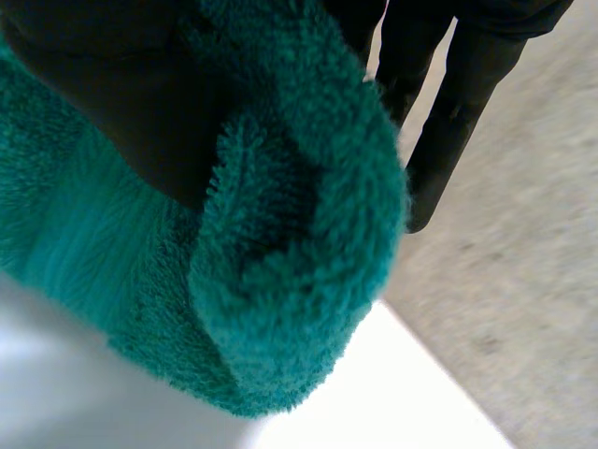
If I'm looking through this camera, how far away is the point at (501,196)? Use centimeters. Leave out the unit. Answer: 52.3
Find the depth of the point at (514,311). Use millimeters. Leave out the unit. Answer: 497
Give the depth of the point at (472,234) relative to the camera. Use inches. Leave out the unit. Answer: 21.1
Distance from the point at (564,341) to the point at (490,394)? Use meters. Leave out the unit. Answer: 0.118
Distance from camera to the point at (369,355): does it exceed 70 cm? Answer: No
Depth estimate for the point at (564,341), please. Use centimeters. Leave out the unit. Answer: 46.6
